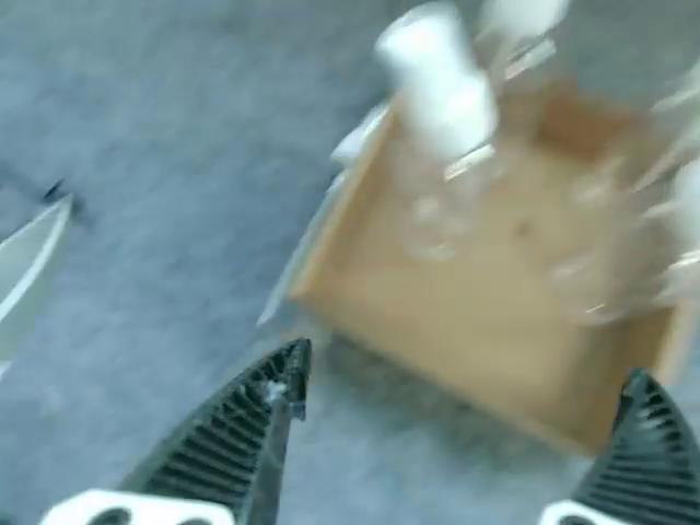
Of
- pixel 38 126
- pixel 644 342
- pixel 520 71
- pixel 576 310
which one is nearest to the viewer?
pixel 520 71

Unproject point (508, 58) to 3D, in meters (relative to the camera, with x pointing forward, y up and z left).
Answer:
(0.187, 0.077, -0.055)

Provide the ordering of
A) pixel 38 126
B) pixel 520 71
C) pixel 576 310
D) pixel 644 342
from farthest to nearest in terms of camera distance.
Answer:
pixel 38 126, pixel 576 310, pixel 644 342, pixel 520 71

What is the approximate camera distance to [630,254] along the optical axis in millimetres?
248

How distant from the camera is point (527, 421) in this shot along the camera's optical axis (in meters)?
0.200

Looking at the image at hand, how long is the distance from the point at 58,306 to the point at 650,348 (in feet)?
0.965

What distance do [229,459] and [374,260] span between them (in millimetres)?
177

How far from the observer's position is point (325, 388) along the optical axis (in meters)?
0.245

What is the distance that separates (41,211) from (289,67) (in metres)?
0.167

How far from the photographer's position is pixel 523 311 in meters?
0.245

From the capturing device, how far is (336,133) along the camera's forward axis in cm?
28.3

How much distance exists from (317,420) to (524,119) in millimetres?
169

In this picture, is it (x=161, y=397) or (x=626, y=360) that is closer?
(x=626, y=360)

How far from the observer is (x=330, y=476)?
0.234m

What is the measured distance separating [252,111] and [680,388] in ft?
0.877

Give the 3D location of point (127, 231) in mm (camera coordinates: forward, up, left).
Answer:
(277, 18, 131)

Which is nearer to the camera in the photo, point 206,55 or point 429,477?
point 429,477

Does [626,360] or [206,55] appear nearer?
[626,360]

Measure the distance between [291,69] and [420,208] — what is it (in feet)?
0.392

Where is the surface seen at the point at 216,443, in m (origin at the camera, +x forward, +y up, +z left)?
(0.090, -0.033, 0.027)

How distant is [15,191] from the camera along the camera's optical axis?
0.290m

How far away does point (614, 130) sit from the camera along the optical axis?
9.58 inches

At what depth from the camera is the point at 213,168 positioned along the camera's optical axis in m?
0.283
